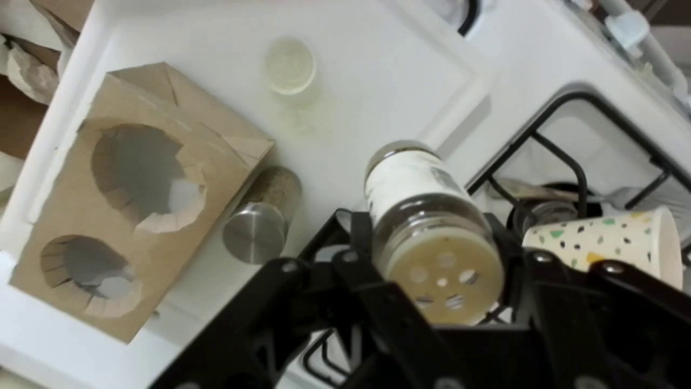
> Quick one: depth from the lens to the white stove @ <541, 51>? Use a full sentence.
The camera is separated from the white stove @ <541, 51> by 33.8cm.
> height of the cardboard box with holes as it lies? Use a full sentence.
As it sits, the cardboard box with holes is 8.0cm tall.
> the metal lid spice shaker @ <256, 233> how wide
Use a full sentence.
The physical width of the metal lid spice shaker @ <256, 233> comes out to 4.0cm.
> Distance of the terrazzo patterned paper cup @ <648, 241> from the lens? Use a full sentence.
The camera is separated from the terrazzo patterned paper cup @ <648, 241> by 29.7cm.
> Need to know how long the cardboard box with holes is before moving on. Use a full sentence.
The estimate for the length of the cardboard box with holes is 22.3cm.
